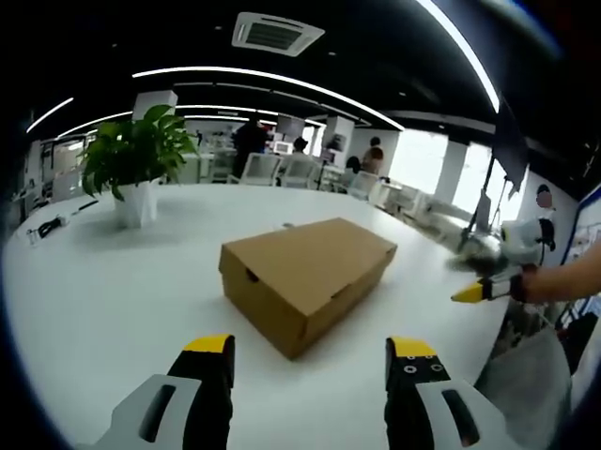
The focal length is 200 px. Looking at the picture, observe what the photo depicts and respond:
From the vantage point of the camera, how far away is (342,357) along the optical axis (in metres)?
0.235

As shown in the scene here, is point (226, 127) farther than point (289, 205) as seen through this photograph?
Yes

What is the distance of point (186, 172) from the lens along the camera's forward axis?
2447mm

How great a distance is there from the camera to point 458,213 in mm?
3451

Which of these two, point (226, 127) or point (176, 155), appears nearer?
point (176, 155)

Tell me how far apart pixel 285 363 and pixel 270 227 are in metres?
0.419

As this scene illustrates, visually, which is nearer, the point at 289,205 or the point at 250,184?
the point at 289,205

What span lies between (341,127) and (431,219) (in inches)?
148.35

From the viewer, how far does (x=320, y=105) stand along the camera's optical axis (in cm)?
447.2

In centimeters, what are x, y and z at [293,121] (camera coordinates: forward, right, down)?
(286.8, -28.5, -210.2)

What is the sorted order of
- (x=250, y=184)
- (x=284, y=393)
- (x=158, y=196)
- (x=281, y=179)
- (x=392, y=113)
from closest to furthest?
(x=284, y=393), (x=158, y=196), (x=250, y=184), (x=281, y=179), (x=392, y=113)

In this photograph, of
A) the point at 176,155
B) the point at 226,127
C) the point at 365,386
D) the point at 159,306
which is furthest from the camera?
the point at 226,127

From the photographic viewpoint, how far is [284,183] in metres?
2.634

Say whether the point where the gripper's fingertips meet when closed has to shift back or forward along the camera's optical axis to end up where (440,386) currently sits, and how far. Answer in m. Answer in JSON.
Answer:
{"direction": "back", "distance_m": 0.073}

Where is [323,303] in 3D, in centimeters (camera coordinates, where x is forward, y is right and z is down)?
(19.4, 1.3, 5.8)

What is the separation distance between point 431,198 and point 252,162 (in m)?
4.001

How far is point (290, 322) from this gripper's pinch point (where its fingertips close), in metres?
0.075

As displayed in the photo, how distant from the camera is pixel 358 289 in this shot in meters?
0.279

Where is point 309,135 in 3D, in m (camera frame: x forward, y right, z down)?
(5.308, -0.029, -3.320)

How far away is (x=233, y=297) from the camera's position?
10.66 inches

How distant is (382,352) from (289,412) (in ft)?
0.528

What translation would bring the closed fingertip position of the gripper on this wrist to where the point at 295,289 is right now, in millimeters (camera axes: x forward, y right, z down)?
(82, -13, -5)

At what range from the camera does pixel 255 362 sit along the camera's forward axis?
0.669ft

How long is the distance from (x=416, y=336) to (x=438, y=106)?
4359 mm

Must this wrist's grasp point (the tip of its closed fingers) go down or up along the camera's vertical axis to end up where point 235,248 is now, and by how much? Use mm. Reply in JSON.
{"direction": "up", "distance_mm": 47}

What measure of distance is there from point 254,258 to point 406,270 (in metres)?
0.428

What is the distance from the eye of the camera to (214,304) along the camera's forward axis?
270 millimetres
